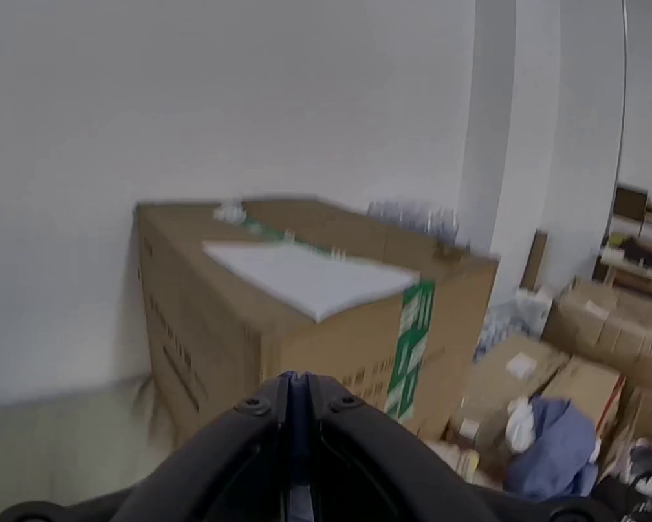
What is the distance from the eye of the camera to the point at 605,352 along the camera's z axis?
1020 millimetres

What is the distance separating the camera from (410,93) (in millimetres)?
1235

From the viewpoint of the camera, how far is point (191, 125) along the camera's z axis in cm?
79.7

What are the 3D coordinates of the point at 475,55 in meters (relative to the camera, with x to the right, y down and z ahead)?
(0.722, -0.941, 1.458)

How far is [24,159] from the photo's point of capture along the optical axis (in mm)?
580

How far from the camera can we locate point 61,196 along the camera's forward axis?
2.171 feet

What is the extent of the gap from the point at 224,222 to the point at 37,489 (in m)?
0.701

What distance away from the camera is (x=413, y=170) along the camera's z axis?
4.552ft

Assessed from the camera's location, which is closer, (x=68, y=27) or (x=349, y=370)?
(x=349, y=370)

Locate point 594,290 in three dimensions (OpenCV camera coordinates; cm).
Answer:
(111.5, 14.8, 127.7)

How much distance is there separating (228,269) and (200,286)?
4.6 centimetres

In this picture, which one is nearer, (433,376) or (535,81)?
(433,376)

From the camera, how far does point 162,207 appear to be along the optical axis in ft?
2.625

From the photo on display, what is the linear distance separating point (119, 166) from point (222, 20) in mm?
432

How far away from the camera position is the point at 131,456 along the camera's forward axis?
2.176 feet

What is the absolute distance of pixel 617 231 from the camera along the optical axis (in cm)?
193.8

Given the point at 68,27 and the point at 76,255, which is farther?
the point at 76,255

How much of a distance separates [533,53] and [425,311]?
1735 mm

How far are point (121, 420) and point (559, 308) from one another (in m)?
1.401

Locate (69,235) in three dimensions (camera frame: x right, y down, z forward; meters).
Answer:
(-0.581, -0.046, 0.701)

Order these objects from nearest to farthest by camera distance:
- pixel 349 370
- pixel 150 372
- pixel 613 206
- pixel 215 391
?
pixel 349 370 → pixel 215 391 → pixel 150 372 → pixel 613 206

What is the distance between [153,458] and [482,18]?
2068mm

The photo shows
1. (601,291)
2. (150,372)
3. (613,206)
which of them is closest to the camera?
(150,372)
